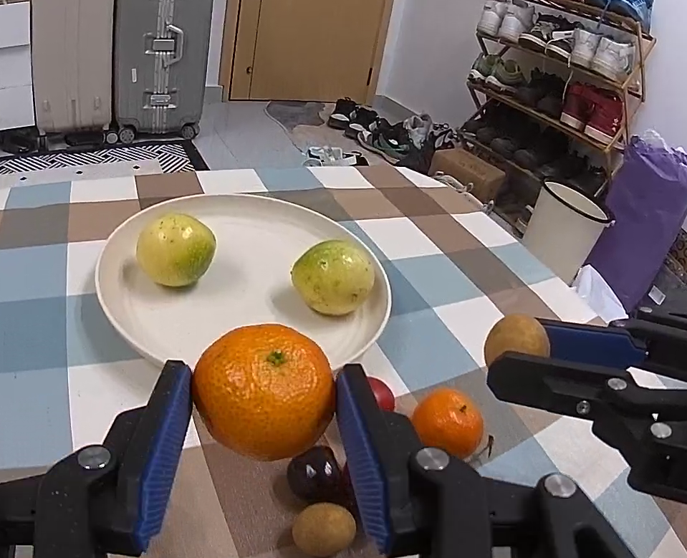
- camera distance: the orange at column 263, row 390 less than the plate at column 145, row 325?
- Yes.
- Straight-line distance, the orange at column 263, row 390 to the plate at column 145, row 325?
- Approx. 6.9 inches.
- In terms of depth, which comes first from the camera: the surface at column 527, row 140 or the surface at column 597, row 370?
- The surface at column 597, row 370.
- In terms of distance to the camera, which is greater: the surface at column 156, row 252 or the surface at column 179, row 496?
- The surface at column 156, row 252.
